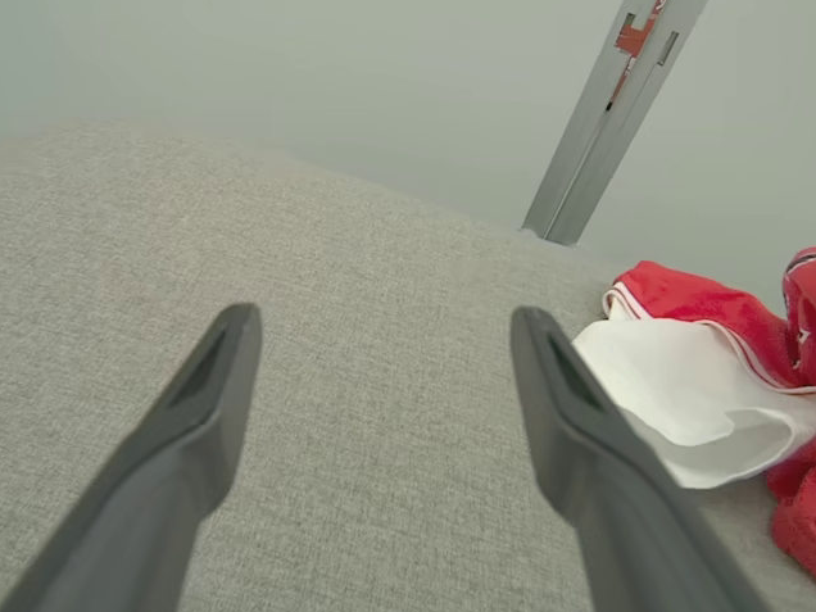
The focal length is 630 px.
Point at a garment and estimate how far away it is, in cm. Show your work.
Location: (722, 422)
Endpoints: (580, 335), (787, 456)
Size in the image = sqrt((787 - 580)^2 + (456 - 335)^2) = 240 px
Physical size ≈ 9.9 cm
Depth = focal length * physical size / size in the image = 630 * 9.9 / 240 = 26.0 cm
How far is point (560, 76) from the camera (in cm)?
68.5
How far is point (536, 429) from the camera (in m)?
0.087
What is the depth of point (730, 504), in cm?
26.2
